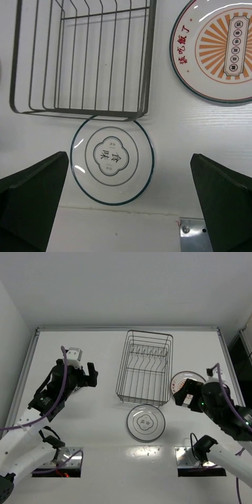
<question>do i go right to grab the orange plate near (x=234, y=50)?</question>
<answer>yes</answer>
